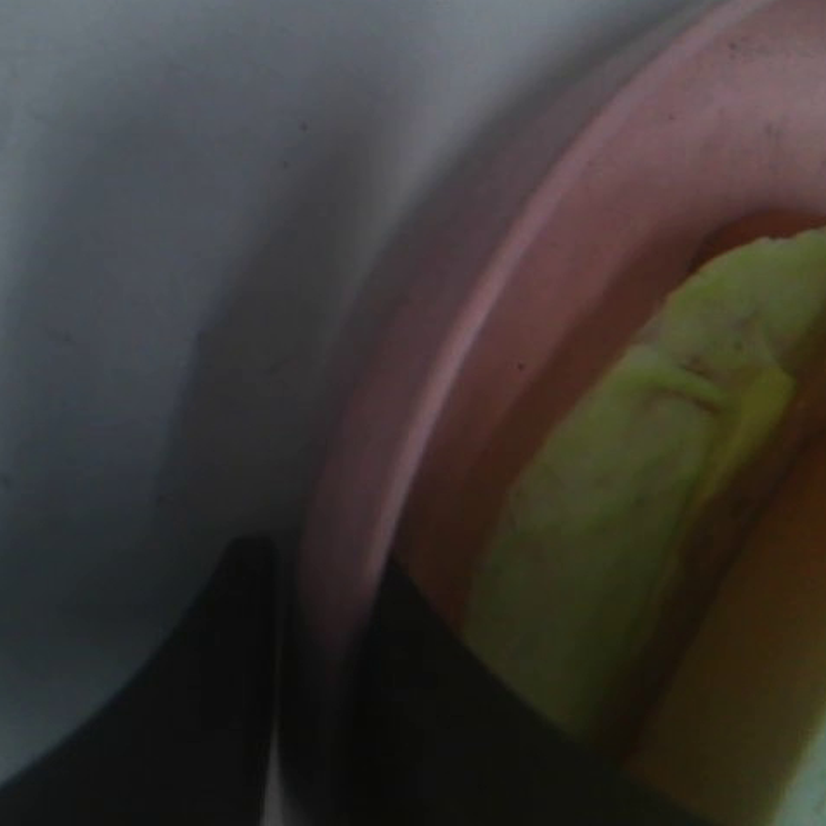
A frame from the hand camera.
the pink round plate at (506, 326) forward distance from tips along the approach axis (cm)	1.3
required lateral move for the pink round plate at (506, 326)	right
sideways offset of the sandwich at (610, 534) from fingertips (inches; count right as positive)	1.7
